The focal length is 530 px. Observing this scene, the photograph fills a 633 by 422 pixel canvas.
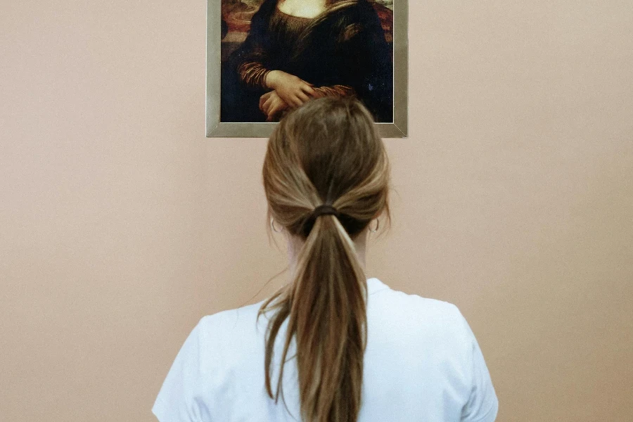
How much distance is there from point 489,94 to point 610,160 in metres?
0.45

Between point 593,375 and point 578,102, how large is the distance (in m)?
0.87

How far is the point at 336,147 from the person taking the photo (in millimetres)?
820

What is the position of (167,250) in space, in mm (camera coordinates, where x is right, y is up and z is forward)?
(-461, -120, 1627)

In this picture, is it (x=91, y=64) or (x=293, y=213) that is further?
(x=91, y=64)

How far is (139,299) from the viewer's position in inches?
64.2

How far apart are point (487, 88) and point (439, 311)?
3.29 feet

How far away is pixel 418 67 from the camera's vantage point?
165cm

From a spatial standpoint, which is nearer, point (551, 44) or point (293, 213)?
point (293, 213)

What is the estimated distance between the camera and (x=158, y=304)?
1.63 meters

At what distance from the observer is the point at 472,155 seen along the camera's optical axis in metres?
1.65

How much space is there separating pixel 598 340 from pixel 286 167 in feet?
4.45

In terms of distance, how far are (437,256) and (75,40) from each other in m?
1.31

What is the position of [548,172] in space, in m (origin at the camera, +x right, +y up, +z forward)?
(0.73, 0.12, 1.67)

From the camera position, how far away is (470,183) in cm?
166

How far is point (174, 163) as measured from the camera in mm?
1624

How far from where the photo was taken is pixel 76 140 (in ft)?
5.32

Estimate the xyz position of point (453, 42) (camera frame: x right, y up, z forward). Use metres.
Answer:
(0.43, 0.53, 1.65)

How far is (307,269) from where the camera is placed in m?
0.83

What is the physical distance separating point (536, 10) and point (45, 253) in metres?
1.71
